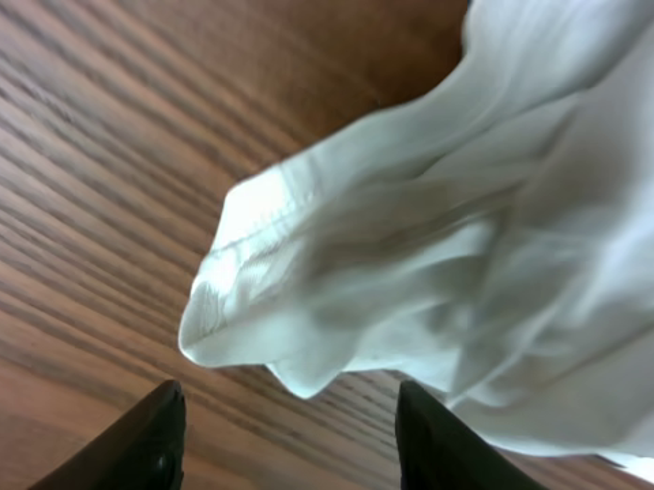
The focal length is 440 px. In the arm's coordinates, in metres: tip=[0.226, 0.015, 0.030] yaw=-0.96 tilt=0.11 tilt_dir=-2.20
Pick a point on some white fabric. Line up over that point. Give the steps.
White fabric: pixel (478, 247)
Going straight down, the gripper lands at: (286, 294)
Offset right in the picture ≈ 0.053 m
Offset up in the picture ≈ 0.015 m
Picture right, in the arm's axes = (cos(yaw), sin(yaw)) = (cos(-0.96), sin(-0.96)) = (0.574, -0.819)
Picture up, in the arm's axes = (-sin(yaw), cos(yaw)) = (0.819, 0.574)
Move = offset right × picture right + offset up × picture up = 0.053 × (0.574, -0.819) + 0.015 × (0.819, 0.574) = (0.043, -0.035) m
New position = tip + move = (0.226, 0.015) + (0.043, -0.035) = (0.269, -0.020) m
Distance to move = √(0.043² + (-0.035)²) = 0.055 m
Lined up before the move (within 0.02 m)? 0.055 ≥ 0.02, so no
